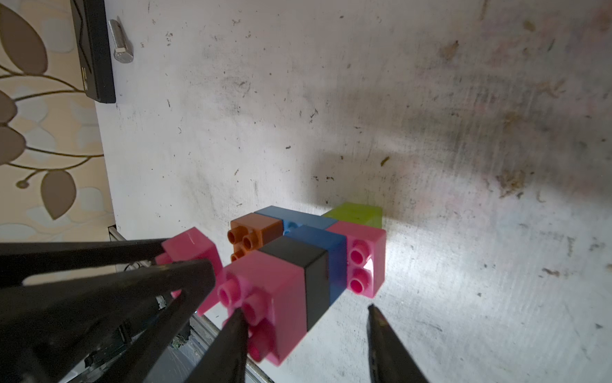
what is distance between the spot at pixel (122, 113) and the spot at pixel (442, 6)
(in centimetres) 49.4 centimetres
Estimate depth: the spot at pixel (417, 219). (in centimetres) 15.9 centimetres
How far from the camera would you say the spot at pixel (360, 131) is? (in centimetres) 17.0 centimetres
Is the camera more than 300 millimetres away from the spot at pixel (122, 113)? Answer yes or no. yes
